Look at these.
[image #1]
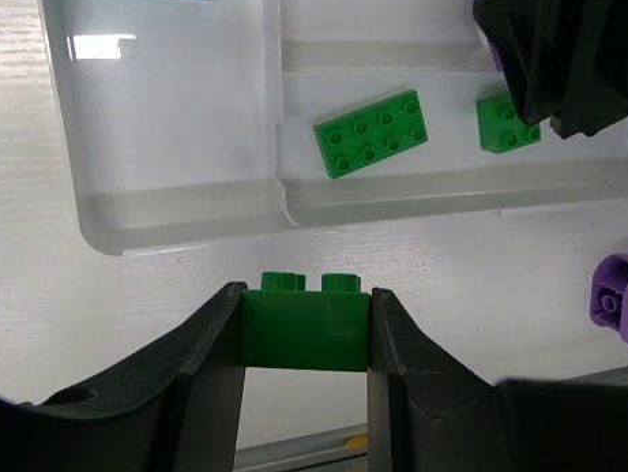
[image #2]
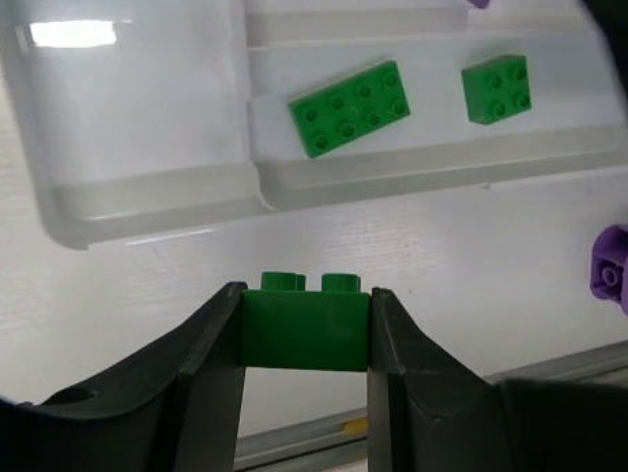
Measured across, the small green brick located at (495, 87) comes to 3.7 centimeters.
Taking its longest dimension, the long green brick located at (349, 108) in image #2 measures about 6.4 centimeters.
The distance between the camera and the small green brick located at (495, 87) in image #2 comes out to 30.0 centimeters.
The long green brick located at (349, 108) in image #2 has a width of 3.2 centimeters.
